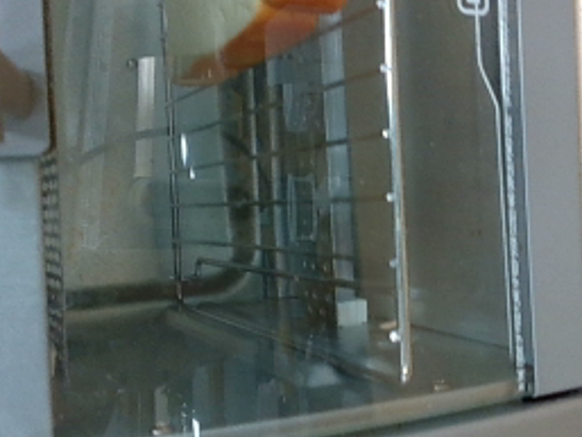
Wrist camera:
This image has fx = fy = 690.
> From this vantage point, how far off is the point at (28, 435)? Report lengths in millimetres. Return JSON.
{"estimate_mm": 169}
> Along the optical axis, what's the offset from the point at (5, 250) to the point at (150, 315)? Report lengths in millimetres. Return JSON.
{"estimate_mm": 203}
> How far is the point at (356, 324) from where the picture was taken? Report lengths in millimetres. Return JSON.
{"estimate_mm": 300}
